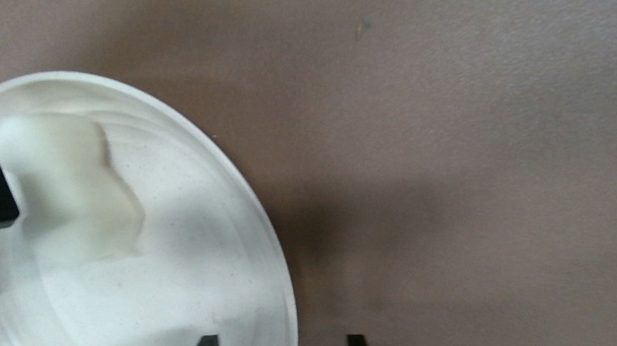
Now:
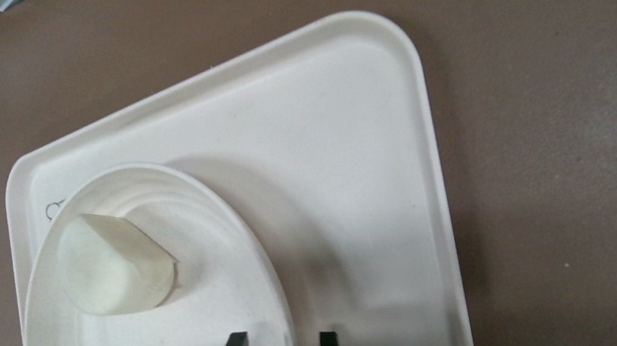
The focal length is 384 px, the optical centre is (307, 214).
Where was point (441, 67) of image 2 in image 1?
out of view
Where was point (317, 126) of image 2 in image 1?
out of view
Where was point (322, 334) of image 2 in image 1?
on the gripper
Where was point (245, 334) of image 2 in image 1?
on the gripper
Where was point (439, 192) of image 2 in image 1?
out of view
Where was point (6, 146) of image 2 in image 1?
out of view
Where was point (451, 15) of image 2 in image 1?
out of view
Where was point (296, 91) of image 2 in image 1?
out of view
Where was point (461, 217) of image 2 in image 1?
out of view
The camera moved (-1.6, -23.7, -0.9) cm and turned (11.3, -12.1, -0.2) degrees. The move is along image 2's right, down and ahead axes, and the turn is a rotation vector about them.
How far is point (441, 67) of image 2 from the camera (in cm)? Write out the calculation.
In image 1: out of view, so can't triangulate
Depth by eye ≈ 15.3 cm
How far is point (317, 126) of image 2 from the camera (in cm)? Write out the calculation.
In image 1: out of view, so can't triangulate
Depth by eye ≈ 17.6 cm
